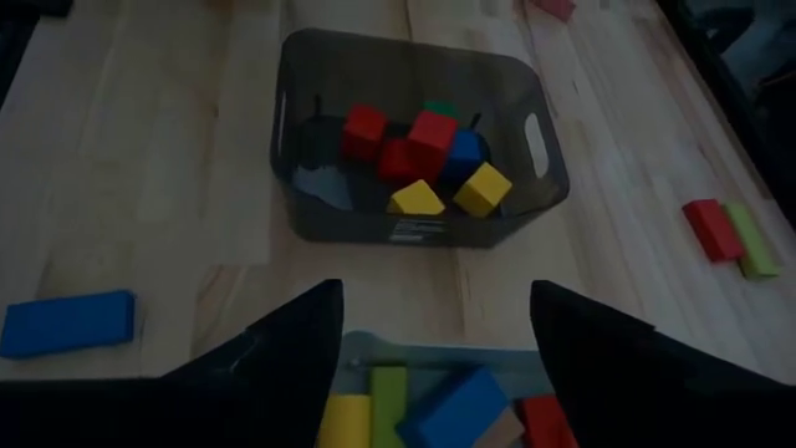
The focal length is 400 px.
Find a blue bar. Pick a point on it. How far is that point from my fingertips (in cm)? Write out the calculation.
Where the fingertips would meet: pixel (440, 293), depth ≈ 10.9 cm
Blue bar: pixel (67, 322), depth ≈ 23.1 cm
Forward = object depth - fingertip depth = 23.1 - 10.9 = 12.2 cm
Right of the fingertips ≈ -20.4 cm
Down from the fingertips ≈ 3.8 cm
Total distance = √(forward² + right² + down²) = √(12.2² + (-20.4)² + 3.8²) = 24.1 cm
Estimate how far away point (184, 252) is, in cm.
27.7
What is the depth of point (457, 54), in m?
0.310
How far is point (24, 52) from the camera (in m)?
0.322
